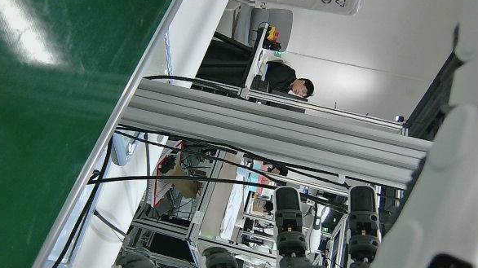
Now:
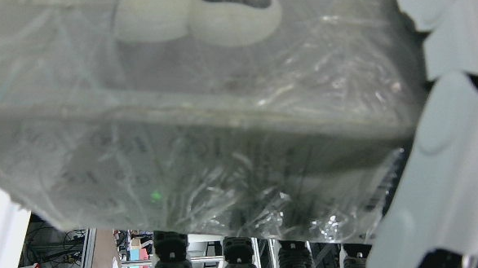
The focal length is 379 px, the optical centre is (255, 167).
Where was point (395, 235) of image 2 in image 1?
moved
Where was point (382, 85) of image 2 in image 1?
out of view
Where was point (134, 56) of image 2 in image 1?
out of view
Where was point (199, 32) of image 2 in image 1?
out of view
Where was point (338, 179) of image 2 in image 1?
out of view
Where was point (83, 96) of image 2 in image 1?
out of view
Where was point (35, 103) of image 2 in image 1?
out of view
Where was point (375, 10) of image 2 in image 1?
out of view
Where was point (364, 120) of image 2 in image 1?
out of view
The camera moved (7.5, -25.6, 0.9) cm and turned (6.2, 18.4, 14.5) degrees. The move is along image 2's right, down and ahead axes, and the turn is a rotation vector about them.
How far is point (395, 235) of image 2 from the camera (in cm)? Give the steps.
Same point in image 1: it moved, so can't triangulate
Depth by eye ≈ 8.6 cm
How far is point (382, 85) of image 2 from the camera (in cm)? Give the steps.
Same point in image 1: out of view, so can't triangulate
Depth by eye ≈ 10.8 cm
